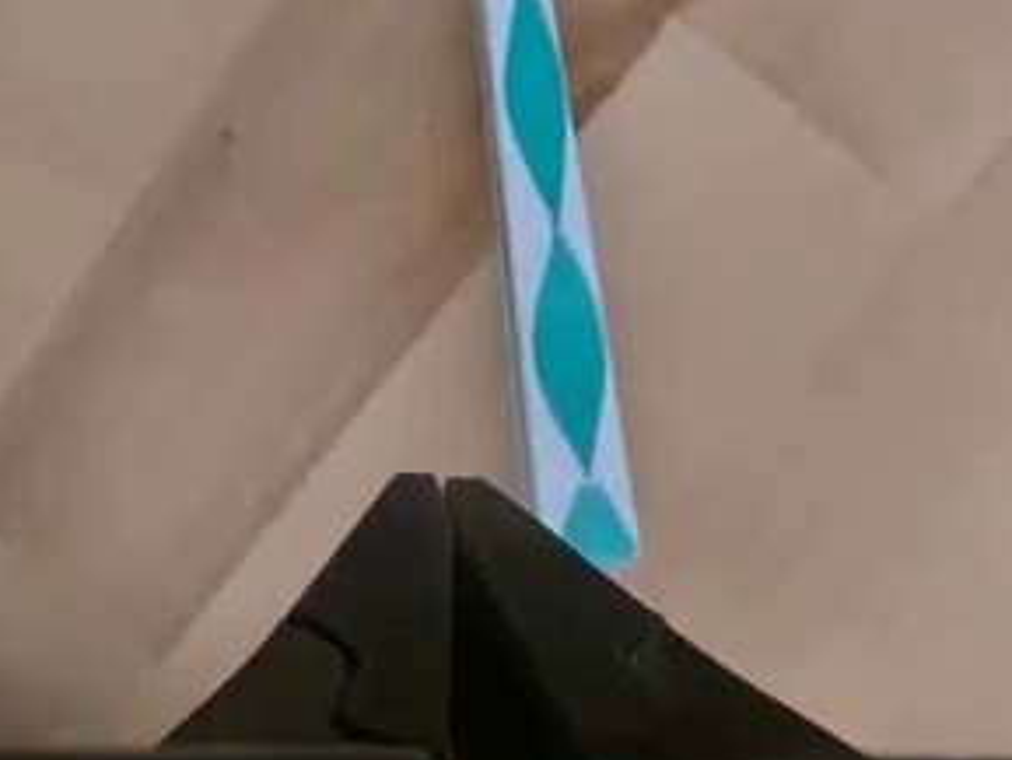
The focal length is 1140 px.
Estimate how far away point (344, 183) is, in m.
0.167
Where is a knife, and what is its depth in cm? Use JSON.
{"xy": [527, 110], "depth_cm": 15.3}
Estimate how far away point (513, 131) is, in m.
0.154
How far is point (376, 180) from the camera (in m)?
0.166
